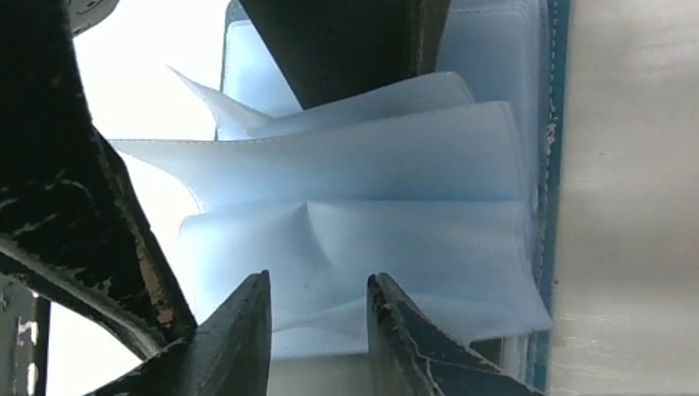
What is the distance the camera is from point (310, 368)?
176 mm

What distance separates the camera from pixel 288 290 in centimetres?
17.0

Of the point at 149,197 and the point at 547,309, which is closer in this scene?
the point at 547,309

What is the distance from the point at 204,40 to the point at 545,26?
11.0cm

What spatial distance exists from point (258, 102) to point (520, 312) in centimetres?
9.9

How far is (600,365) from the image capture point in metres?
0.148

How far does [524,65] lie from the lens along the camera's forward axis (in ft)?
0.492

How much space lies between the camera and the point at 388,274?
0.501ft

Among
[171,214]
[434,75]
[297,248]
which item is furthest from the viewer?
[171,214]

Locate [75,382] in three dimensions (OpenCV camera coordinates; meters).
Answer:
(-0.096, 0.064, 0.210)

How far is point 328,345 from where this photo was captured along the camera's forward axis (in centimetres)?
16.5

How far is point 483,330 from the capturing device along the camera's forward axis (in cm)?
14.8

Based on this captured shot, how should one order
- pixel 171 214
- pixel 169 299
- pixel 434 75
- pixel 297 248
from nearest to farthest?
pixel 169 299 → pixel 434 75 → pixel 297 248 → pixel 171 214

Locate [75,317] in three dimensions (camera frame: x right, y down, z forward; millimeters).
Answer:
(-97, 42, 213)

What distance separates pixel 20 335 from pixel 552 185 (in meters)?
0.191

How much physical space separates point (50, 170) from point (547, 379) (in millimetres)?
127

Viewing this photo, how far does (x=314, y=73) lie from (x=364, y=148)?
0.022m

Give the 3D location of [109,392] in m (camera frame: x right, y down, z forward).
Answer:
(-0.031, 0.025, 0.077)

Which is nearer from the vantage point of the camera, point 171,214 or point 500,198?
point 500,198

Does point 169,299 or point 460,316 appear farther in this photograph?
point 460,316

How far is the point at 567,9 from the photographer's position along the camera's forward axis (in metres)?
0.160

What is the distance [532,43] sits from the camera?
0.150 metres

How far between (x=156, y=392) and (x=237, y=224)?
4.01 inches
